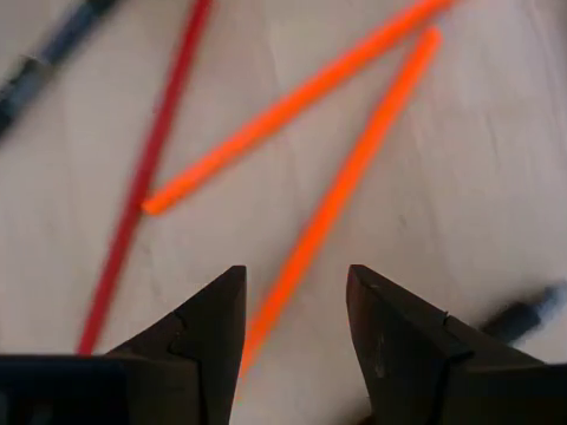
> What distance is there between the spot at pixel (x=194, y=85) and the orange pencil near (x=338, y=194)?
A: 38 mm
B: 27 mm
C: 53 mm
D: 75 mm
D: 75 mm
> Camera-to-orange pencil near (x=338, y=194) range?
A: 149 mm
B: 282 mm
A: 149 mm
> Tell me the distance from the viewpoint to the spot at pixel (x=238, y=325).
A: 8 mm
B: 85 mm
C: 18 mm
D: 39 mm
B: 85 mm
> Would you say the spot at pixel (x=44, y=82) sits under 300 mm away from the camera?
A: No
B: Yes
B: Yes
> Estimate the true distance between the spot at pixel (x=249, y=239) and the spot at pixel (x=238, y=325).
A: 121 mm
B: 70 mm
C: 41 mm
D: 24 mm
B: 70 mm
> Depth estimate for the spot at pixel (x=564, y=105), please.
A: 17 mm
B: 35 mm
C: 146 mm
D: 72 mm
C: 146 mm
